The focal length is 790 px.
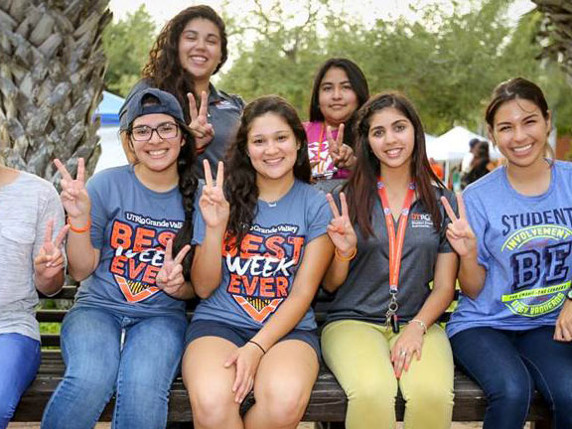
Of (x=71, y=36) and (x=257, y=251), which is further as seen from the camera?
(x=71, y=36)

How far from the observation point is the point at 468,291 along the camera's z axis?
10.7 ft

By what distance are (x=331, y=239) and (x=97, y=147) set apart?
274 cm

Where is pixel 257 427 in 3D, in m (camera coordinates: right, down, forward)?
(-0.10, 0.75, 2.78)

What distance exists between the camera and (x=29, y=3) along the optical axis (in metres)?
4.86

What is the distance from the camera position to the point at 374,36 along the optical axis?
2188 cm

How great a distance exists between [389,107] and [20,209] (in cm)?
156

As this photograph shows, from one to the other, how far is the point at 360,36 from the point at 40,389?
2020 cm

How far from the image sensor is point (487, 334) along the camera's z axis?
10.2 feet

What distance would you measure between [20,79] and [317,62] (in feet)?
58.5

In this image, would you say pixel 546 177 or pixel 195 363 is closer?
pixel 195 363

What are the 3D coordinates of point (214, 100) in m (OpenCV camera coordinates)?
(-0.37, -0.58, 4.02)

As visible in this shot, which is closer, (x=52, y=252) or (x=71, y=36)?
(x=52, y=252)

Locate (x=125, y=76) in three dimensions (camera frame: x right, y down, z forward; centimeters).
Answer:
(-572, -490, 2799)

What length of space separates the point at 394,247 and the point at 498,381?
0.65 m

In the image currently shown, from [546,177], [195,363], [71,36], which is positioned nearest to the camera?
[195,363]

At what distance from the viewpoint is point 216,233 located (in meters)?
3.00

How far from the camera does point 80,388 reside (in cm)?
275

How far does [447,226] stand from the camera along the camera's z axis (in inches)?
127

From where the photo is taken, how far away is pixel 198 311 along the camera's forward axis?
10.4ft

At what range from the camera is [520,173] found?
3351mm

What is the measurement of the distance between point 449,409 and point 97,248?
148 centimetres

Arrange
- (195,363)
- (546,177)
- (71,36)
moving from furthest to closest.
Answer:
(71,36), (546,177), (195,363)
